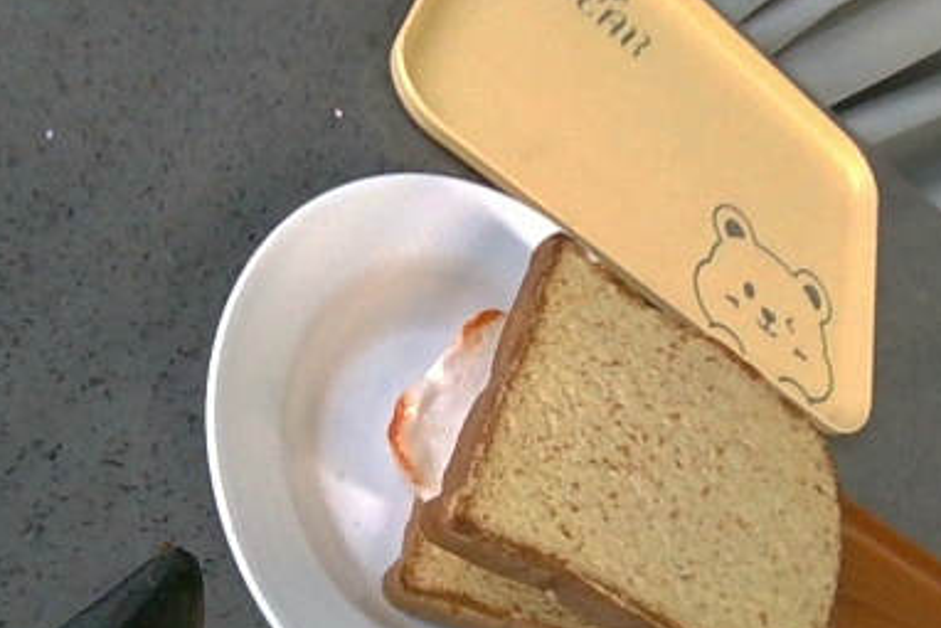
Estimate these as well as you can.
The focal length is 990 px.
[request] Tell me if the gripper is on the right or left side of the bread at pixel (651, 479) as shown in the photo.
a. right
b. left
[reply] b. left
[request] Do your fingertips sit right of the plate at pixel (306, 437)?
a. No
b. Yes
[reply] b. Yes
